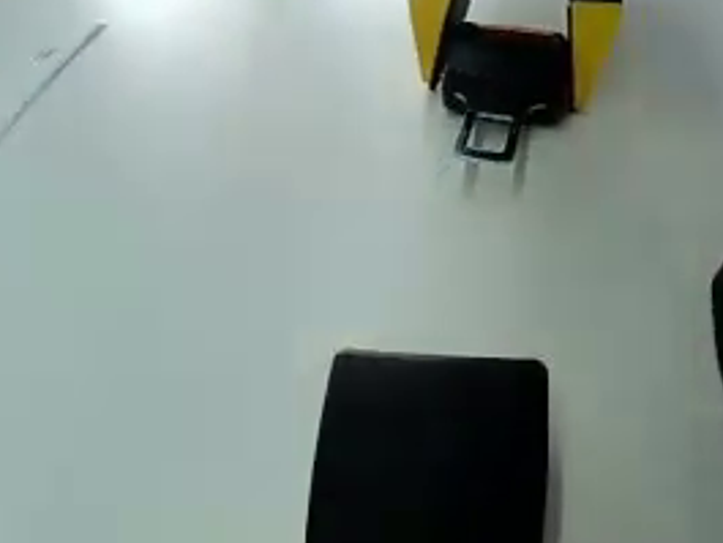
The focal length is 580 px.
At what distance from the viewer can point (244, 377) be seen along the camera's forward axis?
0.538 ft

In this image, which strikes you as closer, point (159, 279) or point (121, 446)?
point (121, 446)

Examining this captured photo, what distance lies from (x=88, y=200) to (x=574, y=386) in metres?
0.204

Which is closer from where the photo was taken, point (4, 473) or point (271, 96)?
point (4, 473)

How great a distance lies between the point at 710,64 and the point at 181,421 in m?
0.294

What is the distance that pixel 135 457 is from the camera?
15.2cm

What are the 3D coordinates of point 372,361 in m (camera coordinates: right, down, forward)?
(0.002, 0.019, 0.119)

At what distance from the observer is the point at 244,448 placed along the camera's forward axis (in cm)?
15.0

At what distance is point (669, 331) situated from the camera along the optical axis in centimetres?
15.5

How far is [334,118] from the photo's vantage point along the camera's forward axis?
240mm

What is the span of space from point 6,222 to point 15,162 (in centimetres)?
5.2

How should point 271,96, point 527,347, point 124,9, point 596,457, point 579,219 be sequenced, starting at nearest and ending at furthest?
point 596,457 → point 527,347 → point 579,219 → point 271,96 → point 124,9

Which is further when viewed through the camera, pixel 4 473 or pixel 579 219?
pixel 579 219

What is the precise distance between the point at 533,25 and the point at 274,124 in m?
0.152

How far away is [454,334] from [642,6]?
26.4 cm

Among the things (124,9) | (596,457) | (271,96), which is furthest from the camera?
(124,9)

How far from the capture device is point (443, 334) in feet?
0.541

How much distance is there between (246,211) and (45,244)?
9.2cm

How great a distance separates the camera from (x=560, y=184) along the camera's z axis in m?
0.199

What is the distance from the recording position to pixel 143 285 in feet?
0.634

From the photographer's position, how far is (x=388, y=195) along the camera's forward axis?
20.5cm

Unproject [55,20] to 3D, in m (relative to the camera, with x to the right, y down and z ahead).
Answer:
(-0.264, -0.220, 0.415)

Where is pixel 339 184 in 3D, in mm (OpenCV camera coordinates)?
(-8, -32, 212)
